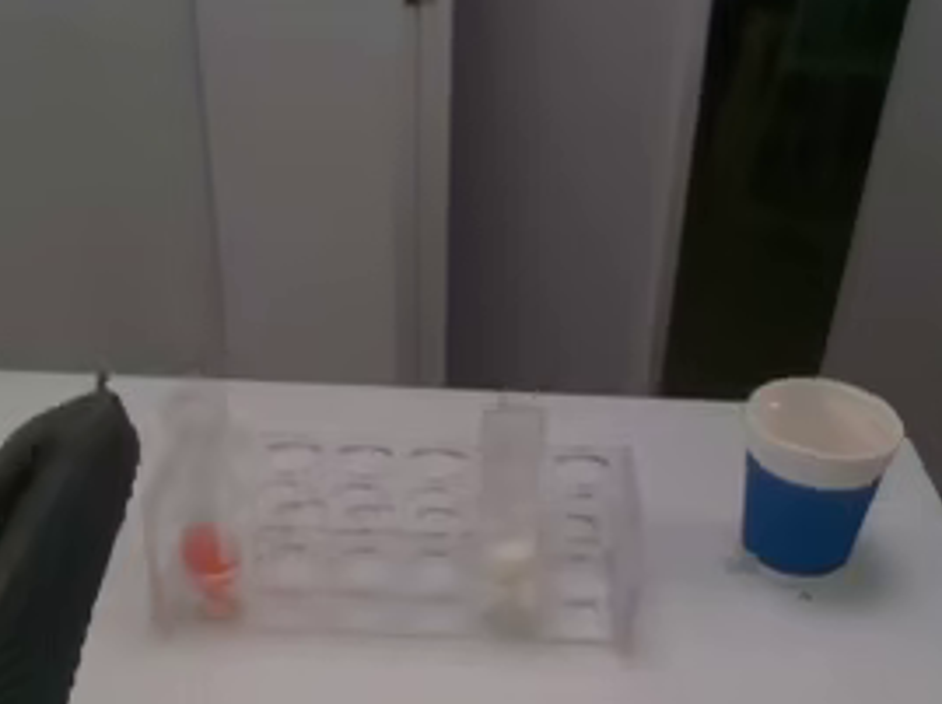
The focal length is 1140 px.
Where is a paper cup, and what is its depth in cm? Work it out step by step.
Location: (824, 432)
Edges: (822, 380), (822, 572)
Size in pixels = 572 - 380 = 192 px
Actual size: about 10.1 cm
Distance = focal length * actual size / size in pixels = 1140 * 10.1 / 192 = 60.0 cm
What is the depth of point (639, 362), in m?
1.38
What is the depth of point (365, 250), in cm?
123.2
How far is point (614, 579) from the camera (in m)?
0.59
